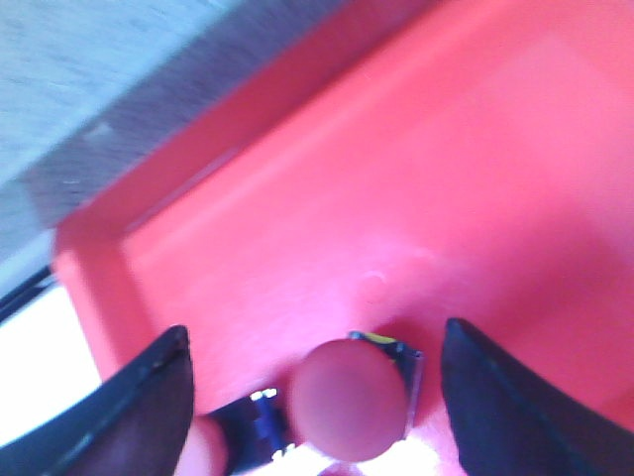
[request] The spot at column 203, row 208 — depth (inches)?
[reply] 10.8 in.
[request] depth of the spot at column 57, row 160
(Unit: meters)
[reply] 0.201 m.
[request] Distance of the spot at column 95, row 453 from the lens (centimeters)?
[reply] 6.7 cm.
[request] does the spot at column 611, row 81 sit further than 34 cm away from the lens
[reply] Nope.
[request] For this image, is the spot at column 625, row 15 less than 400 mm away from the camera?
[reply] Yep.
